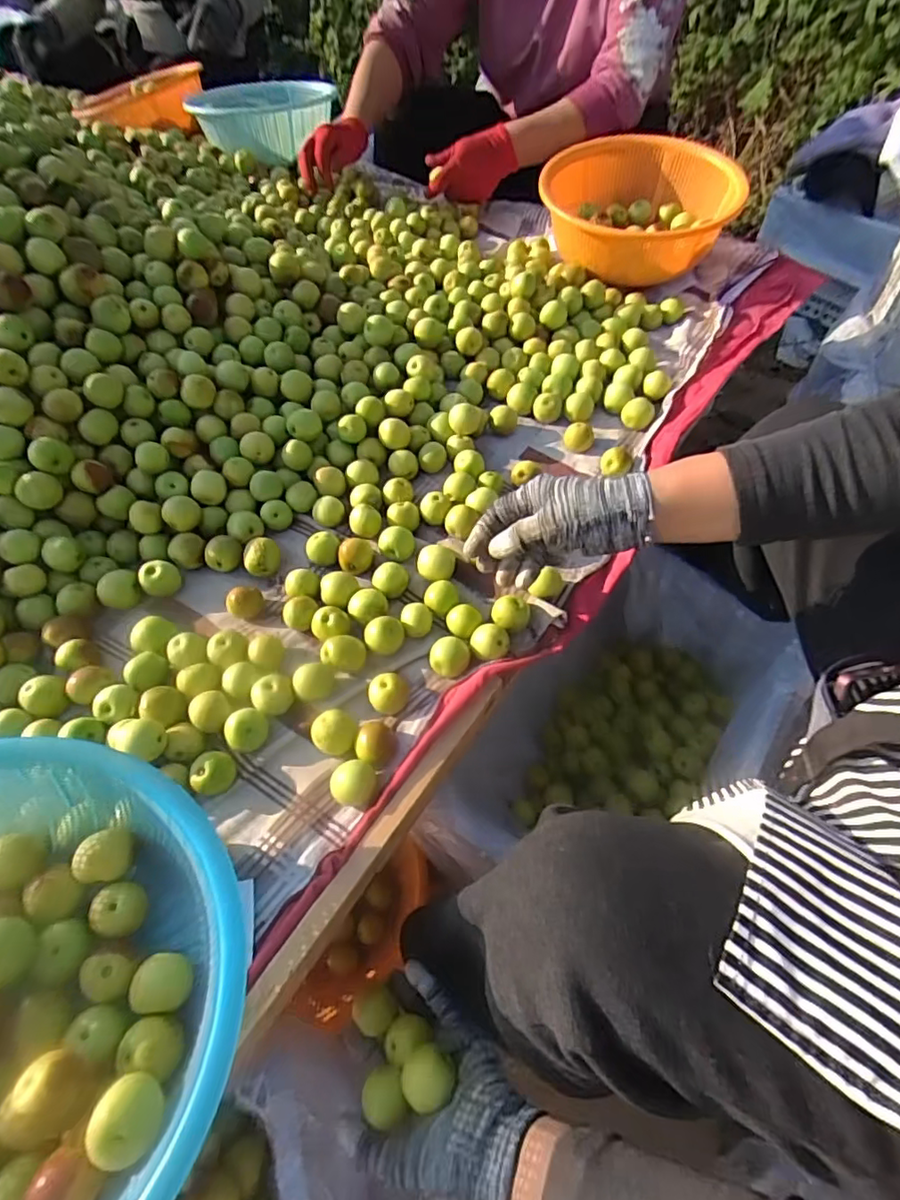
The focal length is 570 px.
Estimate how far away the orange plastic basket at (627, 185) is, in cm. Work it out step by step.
Opposite edges: (539, 194), (749, 194)
Real size ≈ 30.4 cm
Size in pixels = 749 − 539 = 210 px
Depth = focal length × real size ÷ size in pixels = 570 × 30.4 ÷ 210 = 82.5 cm
